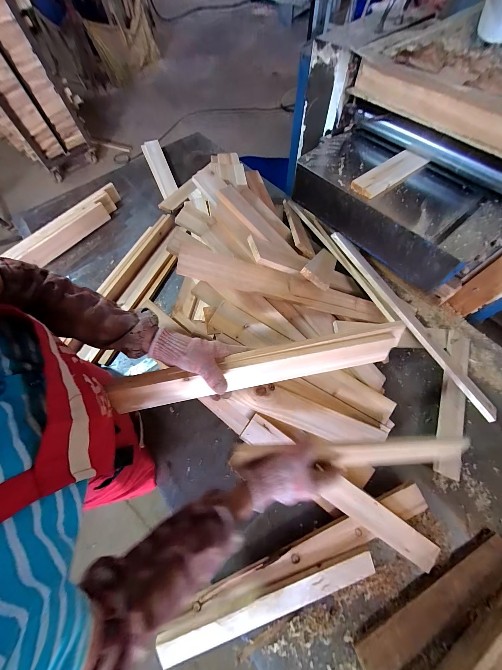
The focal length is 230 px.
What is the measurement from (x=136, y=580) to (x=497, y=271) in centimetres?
94.6

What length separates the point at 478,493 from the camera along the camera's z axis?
546mm

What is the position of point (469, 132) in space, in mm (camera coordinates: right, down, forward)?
(484, -449, 506)

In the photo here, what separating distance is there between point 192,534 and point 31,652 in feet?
0.598

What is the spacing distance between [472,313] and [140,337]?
3.036 feet

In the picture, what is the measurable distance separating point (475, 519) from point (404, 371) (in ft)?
1.164

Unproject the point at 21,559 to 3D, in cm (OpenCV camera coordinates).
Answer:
(-16.5, 16.1, 16.3)

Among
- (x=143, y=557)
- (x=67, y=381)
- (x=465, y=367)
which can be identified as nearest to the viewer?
(x=67, y=381)

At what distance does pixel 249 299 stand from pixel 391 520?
0.567 m

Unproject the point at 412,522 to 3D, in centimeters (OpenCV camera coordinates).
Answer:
(36.8, 42.8, 52.1)

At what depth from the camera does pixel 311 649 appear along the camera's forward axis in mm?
452

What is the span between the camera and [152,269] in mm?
836

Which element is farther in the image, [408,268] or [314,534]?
[408,268]

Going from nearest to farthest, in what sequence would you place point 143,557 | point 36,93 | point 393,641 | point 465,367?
point 143,557 < point 393,641 < point 465,367 < point 36,93

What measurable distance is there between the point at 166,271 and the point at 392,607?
106.4cm

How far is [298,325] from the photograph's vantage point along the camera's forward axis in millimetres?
553

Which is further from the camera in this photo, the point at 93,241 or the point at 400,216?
the point at 93,241

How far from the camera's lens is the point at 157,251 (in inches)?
33.97

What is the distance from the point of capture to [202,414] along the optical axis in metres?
0.643

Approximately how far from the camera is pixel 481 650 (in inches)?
16.38

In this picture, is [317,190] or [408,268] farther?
[317,190]

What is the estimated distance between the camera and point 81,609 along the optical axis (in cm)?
18.8

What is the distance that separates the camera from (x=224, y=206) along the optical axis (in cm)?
52.5
